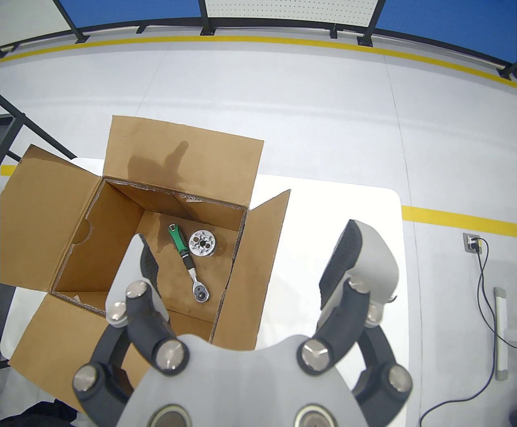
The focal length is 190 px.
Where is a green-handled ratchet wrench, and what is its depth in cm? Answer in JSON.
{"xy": [188, 263], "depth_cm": 44.7}
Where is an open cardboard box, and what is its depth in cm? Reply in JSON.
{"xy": [121, 210], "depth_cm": 43.7}
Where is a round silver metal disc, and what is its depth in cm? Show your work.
Position in the image: (202, 243)
Opposite edges: (201, 229), (203, 256)
Apparent span = √((203 - 201)² + (256 - 229)²) = 27 px
Physical span ≈ 5.7 cm
Depth = focal length × physical span / apparent span = 190 × 5.7 / 27 = 40.1 cm
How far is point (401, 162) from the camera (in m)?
1.265
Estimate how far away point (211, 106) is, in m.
1.427
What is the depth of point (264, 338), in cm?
42.4
